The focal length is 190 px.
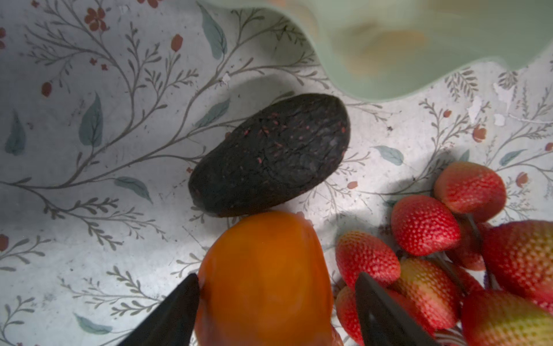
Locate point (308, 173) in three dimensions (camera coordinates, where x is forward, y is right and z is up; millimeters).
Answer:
(91, 15, 0)

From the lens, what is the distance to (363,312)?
0.282ft

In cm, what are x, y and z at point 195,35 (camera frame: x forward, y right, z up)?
(12.2, -5.1, 8.1)

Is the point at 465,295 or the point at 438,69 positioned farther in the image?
the point at 465,295

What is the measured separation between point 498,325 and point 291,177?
0.117 m

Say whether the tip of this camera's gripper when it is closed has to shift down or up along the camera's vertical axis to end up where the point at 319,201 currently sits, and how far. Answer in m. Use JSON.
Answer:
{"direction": "up", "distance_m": 0.031}

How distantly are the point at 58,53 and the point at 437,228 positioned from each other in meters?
0.252

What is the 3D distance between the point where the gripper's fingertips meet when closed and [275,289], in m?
0.015

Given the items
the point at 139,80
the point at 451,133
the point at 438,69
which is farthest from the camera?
the point at 451,133

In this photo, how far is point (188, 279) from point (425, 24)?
0.615 feet

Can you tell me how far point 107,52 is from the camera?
4.67 inches

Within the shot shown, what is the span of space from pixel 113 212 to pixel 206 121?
8.7cm

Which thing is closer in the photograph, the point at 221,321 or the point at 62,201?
the point at 221,321

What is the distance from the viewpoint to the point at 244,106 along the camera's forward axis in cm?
13.1

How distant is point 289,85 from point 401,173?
105mm

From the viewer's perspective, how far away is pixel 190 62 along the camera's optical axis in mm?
124

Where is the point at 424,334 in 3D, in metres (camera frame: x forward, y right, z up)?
(0.061, 0.046, -0.047)

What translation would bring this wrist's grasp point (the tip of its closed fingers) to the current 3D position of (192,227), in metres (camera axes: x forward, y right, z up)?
(0.045, -0.060, 0.014)

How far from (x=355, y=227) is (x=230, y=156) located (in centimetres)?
11.3

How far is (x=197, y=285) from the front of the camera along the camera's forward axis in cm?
9.2

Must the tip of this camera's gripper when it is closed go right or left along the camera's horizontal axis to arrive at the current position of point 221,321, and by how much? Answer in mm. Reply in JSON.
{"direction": "left", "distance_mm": 22}

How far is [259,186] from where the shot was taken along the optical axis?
3.62 inches

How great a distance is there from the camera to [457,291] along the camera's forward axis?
120mm

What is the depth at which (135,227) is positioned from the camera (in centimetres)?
13.5

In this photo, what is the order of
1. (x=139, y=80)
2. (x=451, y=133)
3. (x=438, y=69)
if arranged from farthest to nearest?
(x=451, y=133)
(x=139, y=80)
(x=438, y=69)

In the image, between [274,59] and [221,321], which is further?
[274,59]

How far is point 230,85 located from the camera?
0.420 feet
